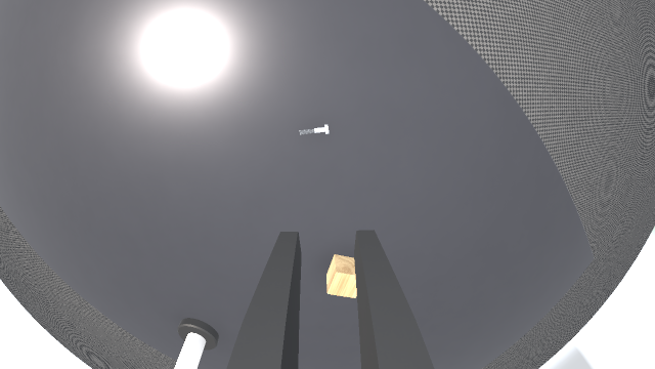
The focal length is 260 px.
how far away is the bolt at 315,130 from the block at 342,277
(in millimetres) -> 193
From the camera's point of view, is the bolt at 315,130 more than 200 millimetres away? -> Yes
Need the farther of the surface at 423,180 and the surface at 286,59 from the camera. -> surface at 423,180
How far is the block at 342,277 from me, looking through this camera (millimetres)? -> 330
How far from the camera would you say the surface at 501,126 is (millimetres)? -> 306
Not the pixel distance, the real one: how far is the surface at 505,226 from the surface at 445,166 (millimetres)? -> 179
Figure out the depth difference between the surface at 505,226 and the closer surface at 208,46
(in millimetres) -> 109
